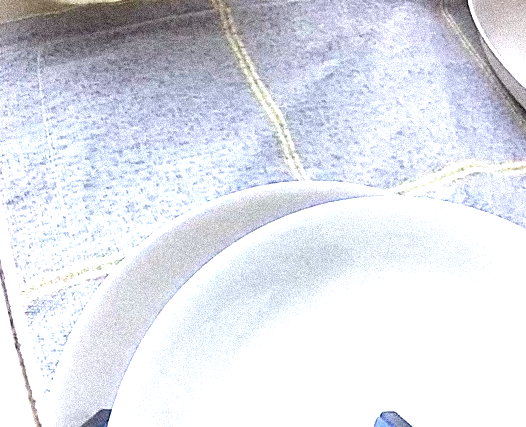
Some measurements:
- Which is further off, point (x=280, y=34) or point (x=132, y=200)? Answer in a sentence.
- Point (x=280, y=34) is further away.
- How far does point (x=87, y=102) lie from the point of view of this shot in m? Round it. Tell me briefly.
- 0.24 metres from the camera.
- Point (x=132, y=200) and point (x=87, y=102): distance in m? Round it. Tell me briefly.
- Approximately 0.06 metres.
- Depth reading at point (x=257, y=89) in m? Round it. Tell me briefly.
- Approximately 0.26 metres.
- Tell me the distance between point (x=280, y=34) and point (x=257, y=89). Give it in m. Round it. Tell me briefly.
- Around 0.05 metres, point to point.
